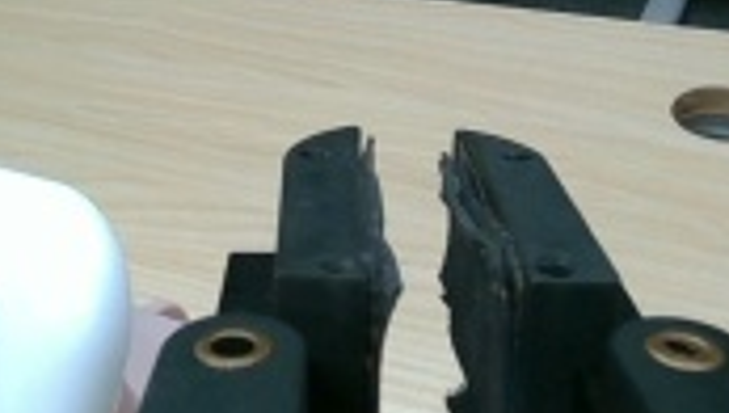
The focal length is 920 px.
The photo places the point at (710, 364) at a depth of 0.068 m.
The point at (297, 356) is at a depth of 0.071 m.
From the lens, the point at (187, 107) is about 0.527 m away.
The point at (233, 322) is at a depth of 0.075 m.
Between the point at (524, 330) and the point at (718, 6), the object deeper in the scene is the point at (718, 6).
The distance from the camera to the point at (507, 313) is 0.079 m.
A straight line from the point at (297, 356) to the point at (233, 322) would be 0.007 m long.
